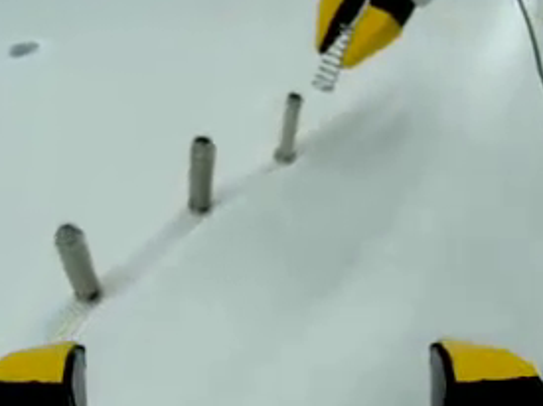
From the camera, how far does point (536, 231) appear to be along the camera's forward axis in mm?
309

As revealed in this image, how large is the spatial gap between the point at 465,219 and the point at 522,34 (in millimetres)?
688

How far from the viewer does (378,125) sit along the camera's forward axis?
38.8cm

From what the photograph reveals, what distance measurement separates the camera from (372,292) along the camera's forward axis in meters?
0.254

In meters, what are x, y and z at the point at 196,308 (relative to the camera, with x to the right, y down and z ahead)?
(-0.042, 0.061, 0.231)

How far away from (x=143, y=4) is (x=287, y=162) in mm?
385

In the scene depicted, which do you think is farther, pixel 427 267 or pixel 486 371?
pixel 427 267

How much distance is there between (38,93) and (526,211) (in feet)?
1.544

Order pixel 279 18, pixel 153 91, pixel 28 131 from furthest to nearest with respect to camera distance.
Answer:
1. pixel 279 18
2. pixel 153 91
3. pixel 28 131

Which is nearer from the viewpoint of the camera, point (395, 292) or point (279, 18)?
point (395, 292)

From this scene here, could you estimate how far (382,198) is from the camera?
0.316 m

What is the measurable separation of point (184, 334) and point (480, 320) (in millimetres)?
186

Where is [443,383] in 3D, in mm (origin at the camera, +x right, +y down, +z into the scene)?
(43, 46, 92)

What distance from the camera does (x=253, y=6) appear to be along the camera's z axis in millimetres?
579

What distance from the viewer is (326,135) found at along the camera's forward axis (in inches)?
14.34

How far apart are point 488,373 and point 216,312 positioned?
16.6 centimetres

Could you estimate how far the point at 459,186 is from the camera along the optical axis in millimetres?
338

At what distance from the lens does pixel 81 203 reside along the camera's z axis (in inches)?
10.61

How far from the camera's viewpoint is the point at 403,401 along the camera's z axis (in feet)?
0.668

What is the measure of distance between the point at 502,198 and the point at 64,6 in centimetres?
61.8

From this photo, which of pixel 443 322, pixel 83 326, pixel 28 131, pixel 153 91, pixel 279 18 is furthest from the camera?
pixel 279 18

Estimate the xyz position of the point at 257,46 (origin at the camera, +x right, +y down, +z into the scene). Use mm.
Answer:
(-16, -187, 476)

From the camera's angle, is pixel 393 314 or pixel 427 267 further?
pixel 427 267
